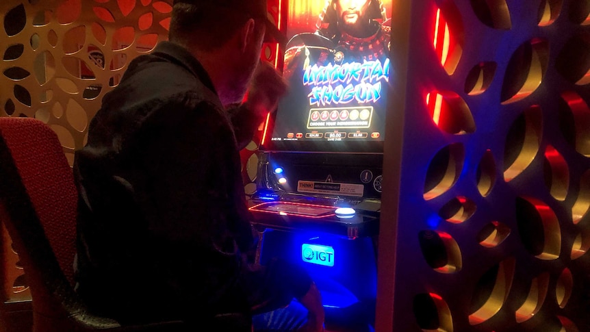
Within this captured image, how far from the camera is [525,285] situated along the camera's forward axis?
643 millimetres

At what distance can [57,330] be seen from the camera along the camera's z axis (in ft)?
2.47

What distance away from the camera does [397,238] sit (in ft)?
1.63

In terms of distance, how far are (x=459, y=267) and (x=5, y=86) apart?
7.26ft

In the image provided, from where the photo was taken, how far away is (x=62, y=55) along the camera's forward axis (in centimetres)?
195

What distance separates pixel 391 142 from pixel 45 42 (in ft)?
6.76

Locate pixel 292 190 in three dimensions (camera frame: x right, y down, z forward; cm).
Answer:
(-1, 9, 143)

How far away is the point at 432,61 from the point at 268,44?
4.99ft

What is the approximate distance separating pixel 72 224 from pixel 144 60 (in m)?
0.42

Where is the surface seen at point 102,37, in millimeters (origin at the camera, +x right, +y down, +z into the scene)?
(-1217, -809, 2455)

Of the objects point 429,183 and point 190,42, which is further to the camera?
point 190,42

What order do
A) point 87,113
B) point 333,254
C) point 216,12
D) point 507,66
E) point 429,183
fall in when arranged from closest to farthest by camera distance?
point 507,66
point 429,183
point 216,12
point 333,254
point 87,113

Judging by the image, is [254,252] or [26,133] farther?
[254,252]

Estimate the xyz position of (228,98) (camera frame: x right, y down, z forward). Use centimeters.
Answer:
(-20, -20, 119)

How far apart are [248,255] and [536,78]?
0.75 meters

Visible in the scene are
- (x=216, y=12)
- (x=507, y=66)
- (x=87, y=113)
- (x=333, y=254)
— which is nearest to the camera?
(x=507, y=66)

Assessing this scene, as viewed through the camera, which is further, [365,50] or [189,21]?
[365,50]

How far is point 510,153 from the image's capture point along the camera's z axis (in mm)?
664

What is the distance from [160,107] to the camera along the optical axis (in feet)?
2.45

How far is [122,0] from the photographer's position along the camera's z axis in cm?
202

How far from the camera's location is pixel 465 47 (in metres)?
0.52

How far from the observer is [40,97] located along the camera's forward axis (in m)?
1.95

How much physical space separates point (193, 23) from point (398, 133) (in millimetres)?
727
